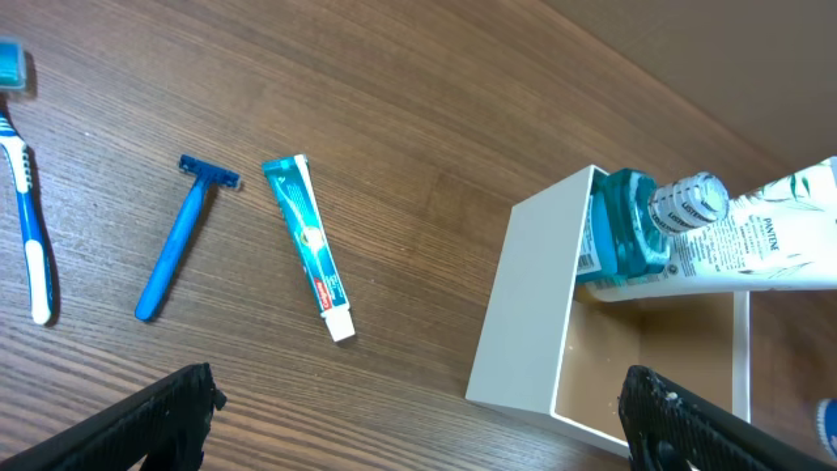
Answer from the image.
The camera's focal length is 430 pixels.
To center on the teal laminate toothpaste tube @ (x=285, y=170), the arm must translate left.
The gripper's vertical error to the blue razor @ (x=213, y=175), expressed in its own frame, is 0.8 inches down.
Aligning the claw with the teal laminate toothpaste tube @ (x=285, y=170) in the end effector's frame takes 4.0 inches to the left and 0.9 inches down.
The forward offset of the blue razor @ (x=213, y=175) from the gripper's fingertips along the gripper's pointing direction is 8.4 inches.
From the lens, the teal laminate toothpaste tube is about 12.6 inches away.
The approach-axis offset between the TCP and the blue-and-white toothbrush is 5.1 inches.
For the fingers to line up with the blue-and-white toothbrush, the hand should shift 8.5 inches to the left.
